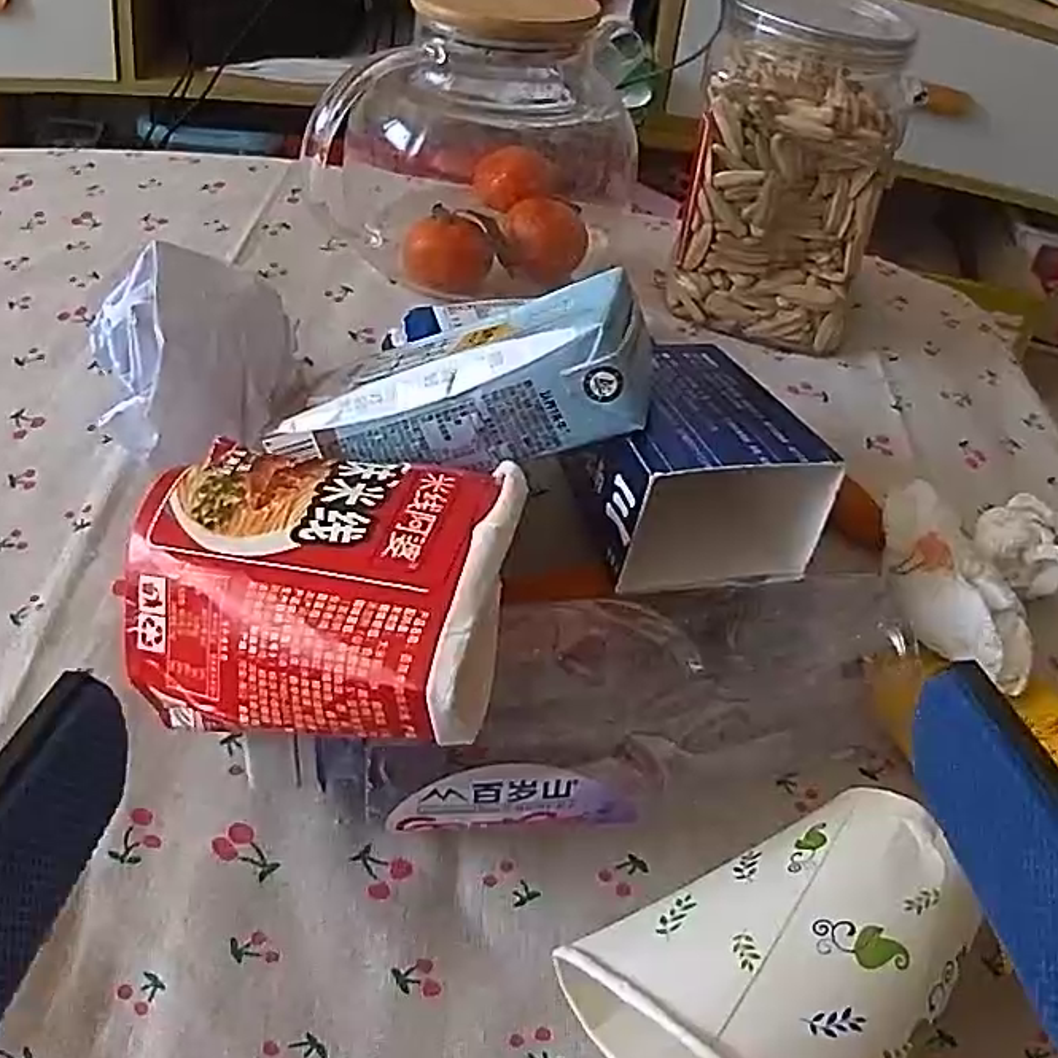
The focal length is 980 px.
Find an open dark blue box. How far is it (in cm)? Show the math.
Location: (704, 482)
Endpoints: (590, 477), (832, 449)
Apparent span = √((832 - 590)² + (477 - 449)²) = 244 px
Actual span ≈ 7.1 cm
Depth = focal length × actual span / apparent span = 980 × 7.1 / 244 = 28.5 cm
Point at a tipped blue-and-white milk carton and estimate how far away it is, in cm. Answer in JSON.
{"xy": [489, 376], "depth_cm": 27.8}
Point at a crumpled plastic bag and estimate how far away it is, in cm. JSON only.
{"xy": [193, 334], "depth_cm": 29.7}
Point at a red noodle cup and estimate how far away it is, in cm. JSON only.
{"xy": [317, 591], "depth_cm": 19.8}
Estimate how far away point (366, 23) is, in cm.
96.9
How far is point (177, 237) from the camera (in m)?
0.448
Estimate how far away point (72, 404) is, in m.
0.350
